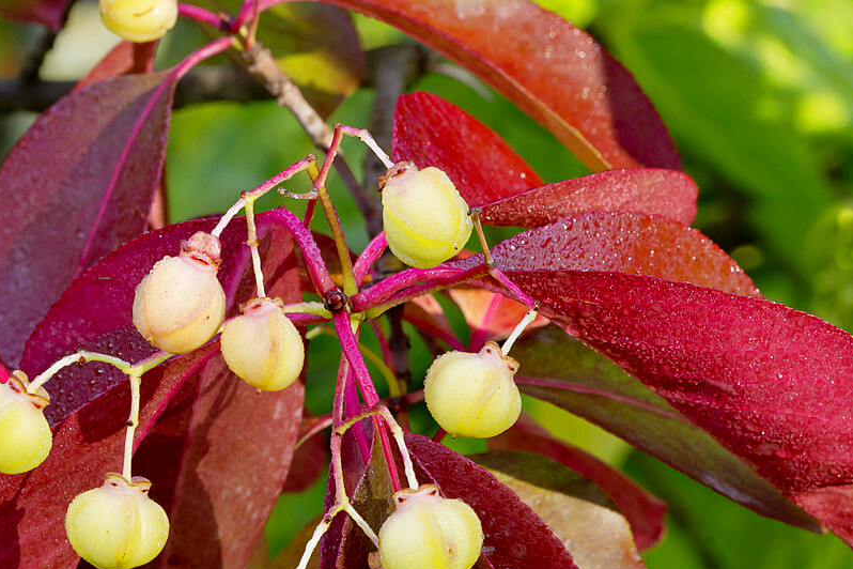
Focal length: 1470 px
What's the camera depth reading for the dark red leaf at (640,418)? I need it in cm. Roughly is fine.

16 cm

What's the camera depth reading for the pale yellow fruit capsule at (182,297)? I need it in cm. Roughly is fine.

12 cm

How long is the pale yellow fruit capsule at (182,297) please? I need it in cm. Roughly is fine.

1 cm

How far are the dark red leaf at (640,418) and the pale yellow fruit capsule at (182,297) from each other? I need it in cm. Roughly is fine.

6 cm

